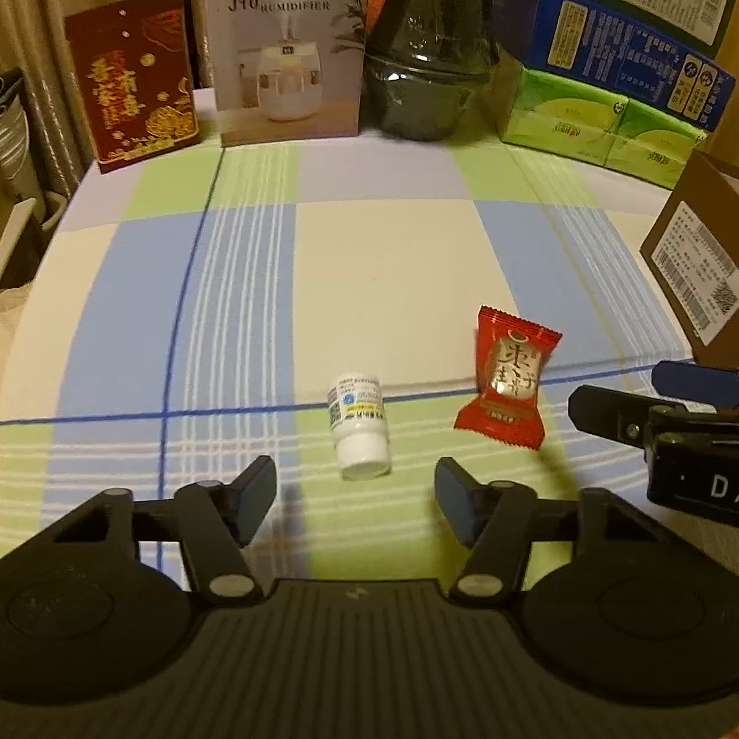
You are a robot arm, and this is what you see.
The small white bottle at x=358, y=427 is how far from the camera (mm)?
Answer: About 189 mm.
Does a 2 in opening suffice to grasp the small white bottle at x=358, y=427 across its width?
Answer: yes
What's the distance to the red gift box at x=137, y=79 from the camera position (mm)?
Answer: It's roughly 259 mm from the lens.
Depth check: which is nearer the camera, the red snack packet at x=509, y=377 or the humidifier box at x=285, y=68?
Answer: Pretty sure it's the red snack packet.
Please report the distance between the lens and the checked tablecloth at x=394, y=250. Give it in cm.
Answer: Roughly 28.2 cm from the viewpoint.
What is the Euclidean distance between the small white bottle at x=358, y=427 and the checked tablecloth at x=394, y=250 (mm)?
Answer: Best guess: 143 mm.
